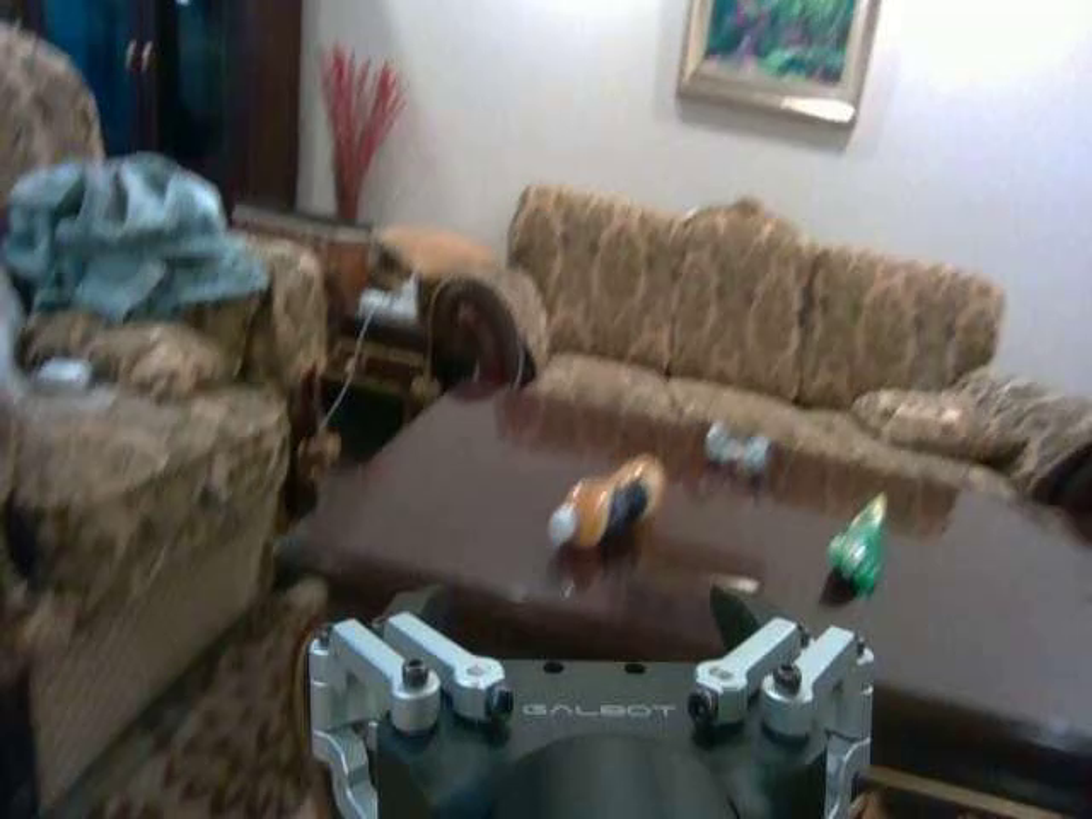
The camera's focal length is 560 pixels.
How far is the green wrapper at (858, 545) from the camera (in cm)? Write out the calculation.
Actual size ~ 7.6 cm
Endpoints: (830, 544), (882, 547)
Apparent size = sqrt((882 - 830)**2 + (547 - 544)**2) = 52 px
Distance from the camera = focal length * actual size / apparent size = 560 * 7.6 / 52 = 81.8 cm
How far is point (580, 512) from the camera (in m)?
0.746
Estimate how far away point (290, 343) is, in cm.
133.8
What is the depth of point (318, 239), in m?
2.014
